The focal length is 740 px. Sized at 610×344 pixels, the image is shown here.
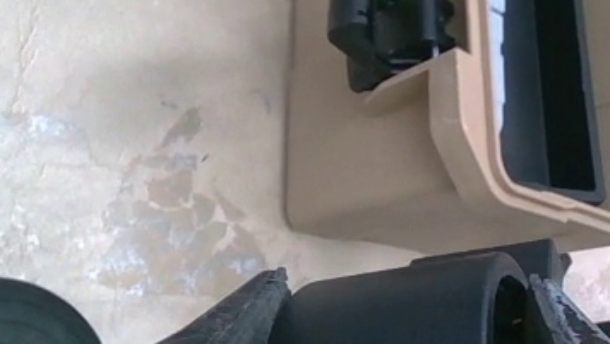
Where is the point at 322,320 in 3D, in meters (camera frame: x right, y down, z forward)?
(0.004, 0.026, 0.129)

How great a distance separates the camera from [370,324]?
0.123 meters

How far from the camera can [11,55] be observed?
39.1 centimetres

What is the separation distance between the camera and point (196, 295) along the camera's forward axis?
0.423 meters

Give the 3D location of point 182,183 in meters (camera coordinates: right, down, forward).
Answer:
(-0.066, 0.007, 0.434)

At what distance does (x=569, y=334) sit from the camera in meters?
0.104

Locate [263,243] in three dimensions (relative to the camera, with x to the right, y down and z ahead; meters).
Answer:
(-0.023, 0.044, 0.459)

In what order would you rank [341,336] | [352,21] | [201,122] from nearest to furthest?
[341,336]
[352,21]
[201,122]

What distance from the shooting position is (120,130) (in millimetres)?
417

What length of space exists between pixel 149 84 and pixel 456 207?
186 mm

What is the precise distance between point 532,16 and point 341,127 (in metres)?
0.238

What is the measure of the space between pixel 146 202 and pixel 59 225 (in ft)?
0.156

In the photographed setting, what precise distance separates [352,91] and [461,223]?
0.100 m

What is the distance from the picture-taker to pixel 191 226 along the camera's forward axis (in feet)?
1.413

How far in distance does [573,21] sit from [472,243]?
0.646 feet

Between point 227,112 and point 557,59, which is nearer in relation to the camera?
point 227,112

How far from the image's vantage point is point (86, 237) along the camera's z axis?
0.392 m

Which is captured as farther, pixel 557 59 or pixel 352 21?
pixel 557 59

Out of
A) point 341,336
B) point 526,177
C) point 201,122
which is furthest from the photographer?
point 526,177

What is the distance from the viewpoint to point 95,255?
0.392m

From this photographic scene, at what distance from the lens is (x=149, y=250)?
16.18 inches

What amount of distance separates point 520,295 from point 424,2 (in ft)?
0.836
